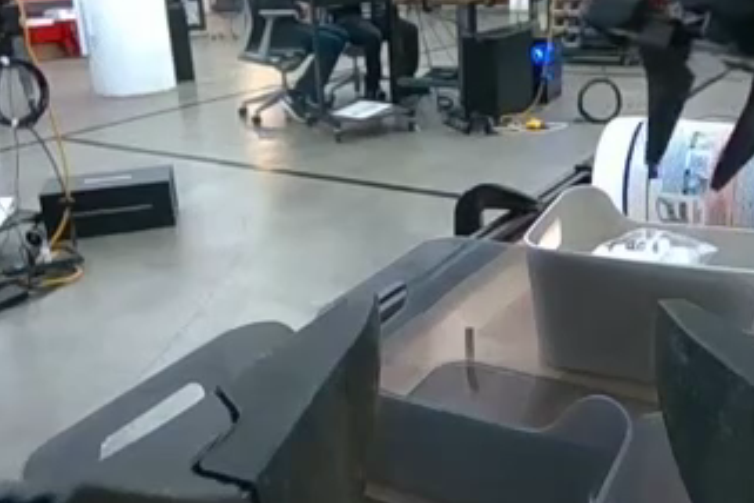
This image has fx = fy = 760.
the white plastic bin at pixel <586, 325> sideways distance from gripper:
Right 5.6 cm.
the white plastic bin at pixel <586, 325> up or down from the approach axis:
Down.
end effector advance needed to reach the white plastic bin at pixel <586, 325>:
23.2 cm.
